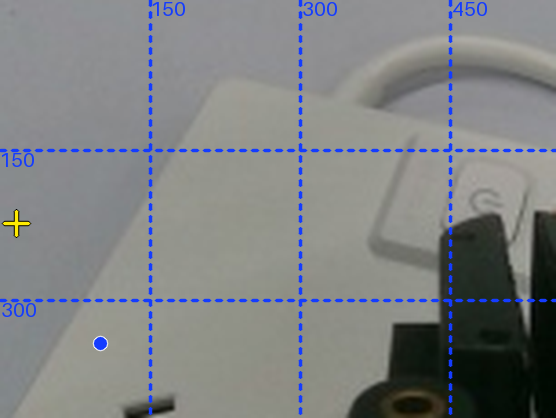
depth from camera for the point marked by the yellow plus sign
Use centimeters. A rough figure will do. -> 18 cm
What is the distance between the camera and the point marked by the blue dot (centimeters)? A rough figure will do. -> 14 cm
